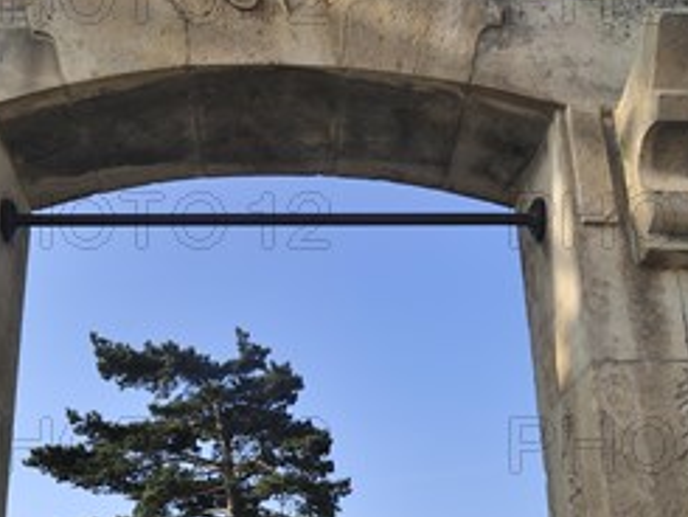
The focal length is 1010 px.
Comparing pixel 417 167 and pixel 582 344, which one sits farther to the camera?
pixel 417 167

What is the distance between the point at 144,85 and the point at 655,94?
6.90 ft

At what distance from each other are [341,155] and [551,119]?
1030 millimetres

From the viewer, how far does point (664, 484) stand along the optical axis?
3.85 meters

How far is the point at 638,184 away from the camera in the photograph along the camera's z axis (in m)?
4.26

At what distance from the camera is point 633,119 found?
14.2ft

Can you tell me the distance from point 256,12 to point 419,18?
0.71 metres

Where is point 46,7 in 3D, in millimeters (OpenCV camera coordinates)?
(-1318, -1114, 4401)

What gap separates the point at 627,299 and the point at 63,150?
2.60m

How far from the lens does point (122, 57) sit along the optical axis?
436 centimetres

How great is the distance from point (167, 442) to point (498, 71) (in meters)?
22.1

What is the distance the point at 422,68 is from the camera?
14.7ft

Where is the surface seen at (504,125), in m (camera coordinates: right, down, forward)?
(0.71, -0.60, 4.75)

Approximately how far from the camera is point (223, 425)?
85.8 ft

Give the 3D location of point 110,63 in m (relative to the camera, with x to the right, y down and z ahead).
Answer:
(-1.01, -0.85, 4.34)

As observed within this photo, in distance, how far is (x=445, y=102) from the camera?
4.66 m

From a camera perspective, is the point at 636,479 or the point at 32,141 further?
the point at 32,141

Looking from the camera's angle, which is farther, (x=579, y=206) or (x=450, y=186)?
(x=450, y=186)

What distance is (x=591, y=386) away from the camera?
4.00 meters

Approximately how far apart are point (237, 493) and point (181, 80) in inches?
866

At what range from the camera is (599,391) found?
3.98 meters
